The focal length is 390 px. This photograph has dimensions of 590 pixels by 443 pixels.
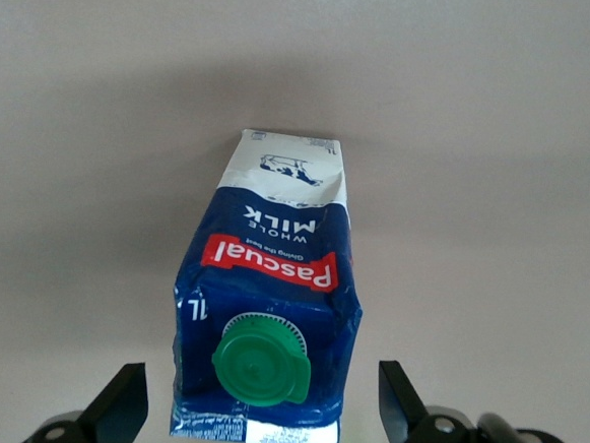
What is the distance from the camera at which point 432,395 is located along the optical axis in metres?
0.430

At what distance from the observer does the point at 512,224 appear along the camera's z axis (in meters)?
0.334

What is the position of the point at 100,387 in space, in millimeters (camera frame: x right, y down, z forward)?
(-217, 184, 428)

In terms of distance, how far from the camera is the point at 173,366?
412 mm

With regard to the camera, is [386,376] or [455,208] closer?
[386,376]

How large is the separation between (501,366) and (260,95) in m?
0.363

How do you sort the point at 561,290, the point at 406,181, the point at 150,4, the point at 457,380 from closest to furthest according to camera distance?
1. the point at 150,4
2. the point at 406,181
3. the point at 561,290
4. the point at 457,380

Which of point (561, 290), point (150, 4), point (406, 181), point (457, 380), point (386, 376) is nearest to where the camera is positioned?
point (386, 376)

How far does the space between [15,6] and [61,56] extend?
38mm

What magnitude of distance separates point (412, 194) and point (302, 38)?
0.486ft

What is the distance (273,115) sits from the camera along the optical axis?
295mm

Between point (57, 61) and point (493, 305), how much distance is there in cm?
41.9

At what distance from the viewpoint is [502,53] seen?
0.274m

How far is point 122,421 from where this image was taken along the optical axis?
0.124 meters

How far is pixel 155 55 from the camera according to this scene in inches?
10.87

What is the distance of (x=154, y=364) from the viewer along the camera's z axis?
411 millimetres

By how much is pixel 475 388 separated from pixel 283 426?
1.168 ft

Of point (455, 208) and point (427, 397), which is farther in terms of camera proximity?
point (427, 397)

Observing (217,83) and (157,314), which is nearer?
(217,83)

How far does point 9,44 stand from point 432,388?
49.0 centimetres

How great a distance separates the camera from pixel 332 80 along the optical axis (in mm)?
283

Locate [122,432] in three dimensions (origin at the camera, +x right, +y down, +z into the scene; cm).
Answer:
(-5.6, 6.8, 12.4)

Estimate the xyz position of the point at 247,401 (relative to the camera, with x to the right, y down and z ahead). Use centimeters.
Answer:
(-1.7, 6.5, 13.9)
